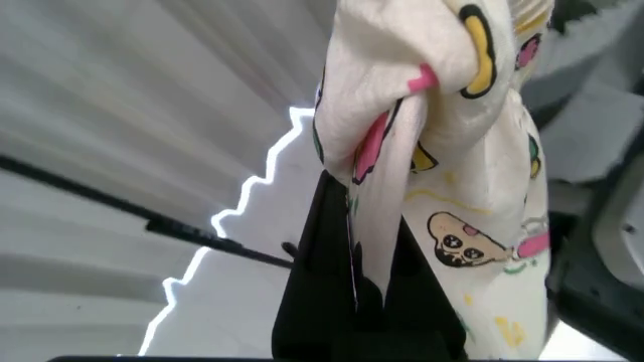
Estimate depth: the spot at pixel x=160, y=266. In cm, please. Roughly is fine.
Its depth is about 138 cm.
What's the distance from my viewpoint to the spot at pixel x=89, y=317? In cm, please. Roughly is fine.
Approximately 124 cm.
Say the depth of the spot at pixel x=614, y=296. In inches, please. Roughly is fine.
It's 11 in away.
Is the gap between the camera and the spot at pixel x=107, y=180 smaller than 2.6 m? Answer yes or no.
yes
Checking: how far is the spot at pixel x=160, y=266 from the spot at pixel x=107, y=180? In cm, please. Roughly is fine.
Roughly 48 cm.
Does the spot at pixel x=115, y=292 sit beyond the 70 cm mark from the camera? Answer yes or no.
yes
